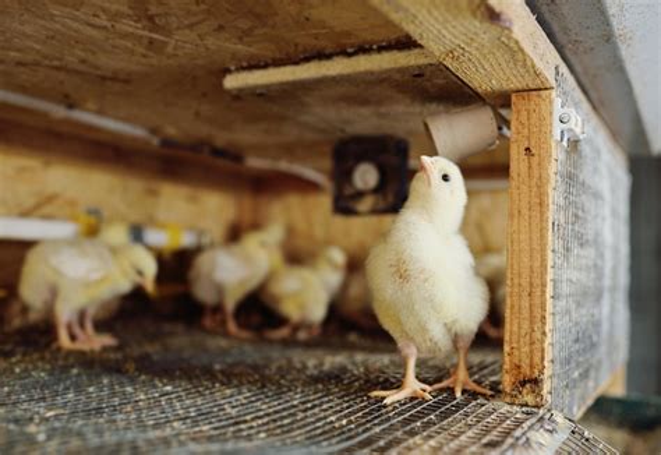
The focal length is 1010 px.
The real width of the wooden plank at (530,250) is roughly 0.026 metres.
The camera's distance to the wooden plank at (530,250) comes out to 0.635 metres.
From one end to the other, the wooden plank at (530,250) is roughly 0.195 metres.
